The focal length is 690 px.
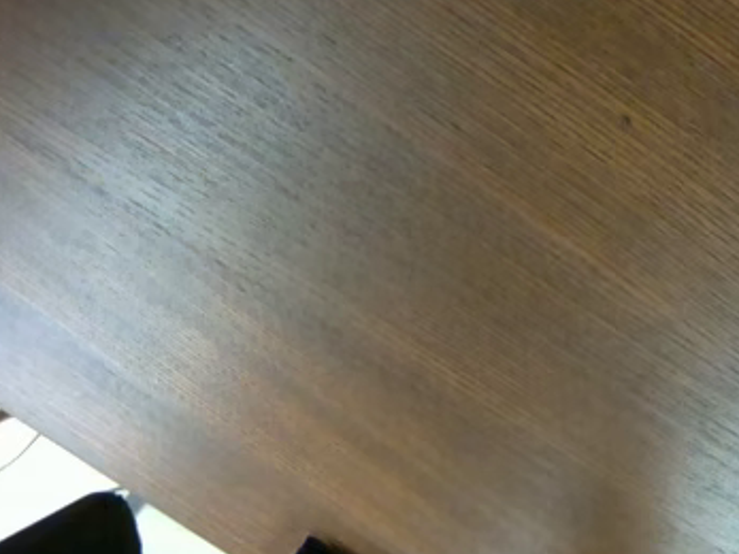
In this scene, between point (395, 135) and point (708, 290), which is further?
point (395, 135)

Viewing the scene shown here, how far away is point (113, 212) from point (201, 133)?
0.201 ft

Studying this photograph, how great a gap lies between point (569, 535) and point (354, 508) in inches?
3.98

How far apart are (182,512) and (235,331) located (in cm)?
14.3

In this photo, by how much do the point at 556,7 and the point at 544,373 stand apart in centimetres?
12.5

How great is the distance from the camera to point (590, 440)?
0.815ft

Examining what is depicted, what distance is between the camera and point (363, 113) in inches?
8.79

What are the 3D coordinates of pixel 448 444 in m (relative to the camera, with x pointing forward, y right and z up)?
(0.280, 0.032, -0.068)

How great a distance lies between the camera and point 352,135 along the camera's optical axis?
22.8cm

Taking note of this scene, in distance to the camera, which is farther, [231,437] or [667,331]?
[231,437]

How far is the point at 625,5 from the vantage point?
0.567 feet

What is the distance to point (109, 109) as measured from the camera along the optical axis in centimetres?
26.7

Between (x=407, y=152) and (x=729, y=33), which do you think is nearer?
(x=729, y=33)

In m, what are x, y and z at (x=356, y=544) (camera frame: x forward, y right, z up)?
(0.339, -0.005, -0.130)

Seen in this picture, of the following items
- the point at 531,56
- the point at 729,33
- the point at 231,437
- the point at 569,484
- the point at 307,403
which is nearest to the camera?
the point at 729,33

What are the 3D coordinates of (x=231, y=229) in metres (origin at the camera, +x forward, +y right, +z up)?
(0.271, -0.050, 0.018)

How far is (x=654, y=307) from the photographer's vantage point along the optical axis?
8.31 inches

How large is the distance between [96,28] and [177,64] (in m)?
0.03

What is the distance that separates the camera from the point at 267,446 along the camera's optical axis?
32.9 cm

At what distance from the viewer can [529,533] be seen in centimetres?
28.7

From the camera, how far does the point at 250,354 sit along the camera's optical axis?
301mm

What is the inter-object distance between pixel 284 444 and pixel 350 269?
0.11m

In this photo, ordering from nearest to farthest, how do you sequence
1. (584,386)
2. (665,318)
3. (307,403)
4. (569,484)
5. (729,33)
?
(729,33)
(665,318)
(584,386)
(569,484)
(307,403)
